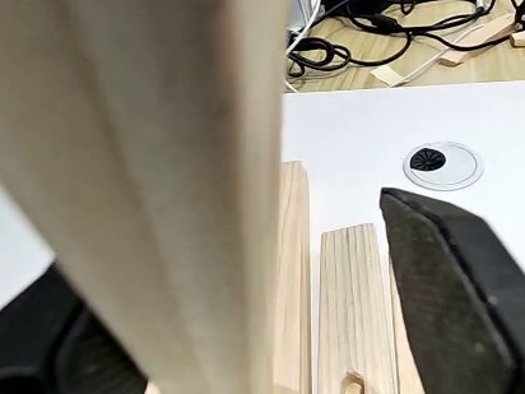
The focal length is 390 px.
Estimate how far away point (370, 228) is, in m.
0.223
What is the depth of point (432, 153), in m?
0.283
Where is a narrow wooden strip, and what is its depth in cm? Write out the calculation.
Pixel: (356, 362)
Edges: (319, 341), (390, 341)
Size in pixels = 390 - 319 = 71 px
True size ≈ 3.3 cm
Distance from the camera = focal length × true size / size in pixels = 390 × 3.3 / 71 = 18.1 cm
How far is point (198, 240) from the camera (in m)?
0.049
